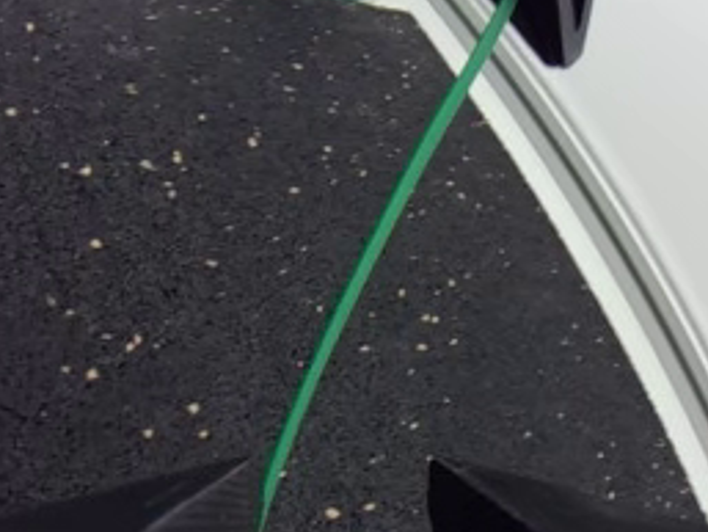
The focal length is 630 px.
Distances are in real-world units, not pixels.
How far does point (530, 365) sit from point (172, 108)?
0.846 feet

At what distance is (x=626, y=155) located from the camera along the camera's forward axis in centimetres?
55.8

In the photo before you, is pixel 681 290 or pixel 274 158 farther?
pixel 681 290

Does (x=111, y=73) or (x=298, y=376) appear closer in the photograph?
(x=298, y=376)

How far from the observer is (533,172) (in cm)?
54.6

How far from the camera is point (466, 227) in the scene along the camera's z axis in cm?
41.1

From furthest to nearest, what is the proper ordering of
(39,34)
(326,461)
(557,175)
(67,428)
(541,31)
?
1. (557,175)
2. (39,34)
3. (326,461)
4. (67,428)
5. (541,31)

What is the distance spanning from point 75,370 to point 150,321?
4.0cm

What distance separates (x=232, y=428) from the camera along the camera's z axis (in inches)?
9.59

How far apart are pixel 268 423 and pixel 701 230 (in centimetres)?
45.1

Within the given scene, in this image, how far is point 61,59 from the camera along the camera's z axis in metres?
0.292

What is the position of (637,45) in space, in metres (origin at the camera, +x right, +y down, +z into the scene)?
(0.269, -0.214, 0.529)

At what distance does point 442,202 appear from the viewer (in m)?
0.412

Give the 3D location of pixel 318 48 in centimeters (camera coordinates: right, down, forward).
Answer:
(-2.5, -15.6, 42.9)

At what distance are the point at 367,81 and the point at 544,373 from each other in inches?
9.35

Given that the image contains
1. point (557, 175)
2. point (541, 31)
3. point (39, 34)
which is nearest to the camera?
point (541, 31)

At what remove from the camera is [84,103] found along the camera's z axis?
0.940 feet

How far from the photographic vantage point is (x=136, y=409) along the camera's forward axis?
0.735 feet

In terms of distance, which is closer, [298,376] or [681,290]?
[298,376]

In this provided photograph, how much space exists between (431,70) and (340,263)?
256 millimetres

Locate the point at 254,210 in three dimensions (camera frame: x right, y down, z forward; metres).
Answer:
(-0.050, -0.028, 0.313)

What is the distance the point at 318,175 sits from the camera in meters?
0.355

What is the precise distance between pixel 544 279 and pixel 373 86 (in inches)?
7.28
